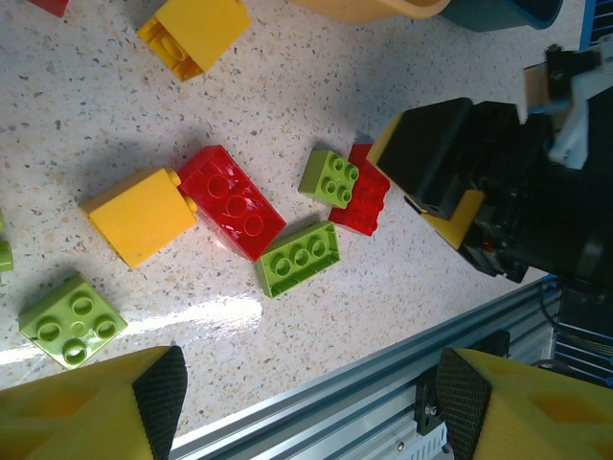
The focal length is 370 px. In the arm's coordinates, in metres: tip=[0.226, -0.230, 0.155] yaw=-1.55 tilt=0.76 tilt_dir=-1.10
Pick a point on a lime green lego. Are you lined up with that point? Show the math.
Lime green lego: pixel (73, 321)
Spot straight below the gripper: (140, 258)
Offset right in the image ≈ -0.036 m
Offset up in the image ≈ -0.019 m
Image right, in the arm's axes = (cos(yaw), sin(yaw)) = (cos(-1.55), sin(-1.55)) = (0.021, -1.000)
Image up, in the arm's axes = (-sin(yaw), cos(yaw)) = (1.000, 0.021)
Move = offset right × image right + offset up × image up = -0.036 × (0.021, -1.000) + (-0.019) × (1.000, 0.021) = (-0.020, 0.036) m
Target = tip + move = (0.226, -0.230) + (-0.020, 0.036) = (0.206, -0.194) m
Distance to move = √((-0.020)² + 0.036²) = 0.041 m
Lined up (within 0.02 m)? 0.041 ≥ 0.02, so no
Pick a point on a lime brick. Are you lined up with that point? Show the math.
Lime brick: pixel (309, 251)
Spot straight below the gripper: (140, 258)
Offset right in the image ≈ 0.109 m
Offset up in the image ≈ -0.009 m
Image right, in the arm's axes = (cos(yaw), sin(yaw)) = (cos(-1.55), sin(-1.55)) = (0.021, -1.000)
Image up, in the arm's axes = (-sin(yaw), cos(yaw)) = (1.000, 0.021)
Move = offset right × image right + offset up × image up = 0.109 × (0.021, -1.000) + (-0.009) × (1.000, 0.021) = (-0.007, -0.109) m
Target = tip + move = (0.226, -0.230) + (-0.007, -0.109) = (0.219, -0.339) m
Distance to move = √((-0.007)² + (-0.109)²) = 0.109 m
Lined up (within 0.02 m)? 0.109 ≥ 0.02, so no
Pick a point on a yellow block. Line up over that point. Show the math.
Yellow block: pixel (190, 33)
Spot straight below the gripper: (140, 258)
Offset right in the image ≈ 0.019 m
Offset up in the image ≈ 0.111 m
Image right, in the arm's axes = (cos(yaw), sin(yaw)) = (cos(-1.55), sin(-1.55)) = (0.021, -1.000)
Image up, in the arm's axes = (-sin(yaw), cos(yaw)) = (1.000, 0.021)
Move = offset right × image right + offset up × image up = 0.019 × (0.021, -1.000) + 0.111 × (1.000, 0.021) = (0.111, -0.017) m
Target = tip + move = (0.226, -0.230) + (0.111, -0.017) = (0.337, -0.247) m
Distance to move = √(0.111² + (-0.017)²) = 0.112 m
Lined up before moving (within 0.02 m)? 0.112 ≥ 0.02, so no
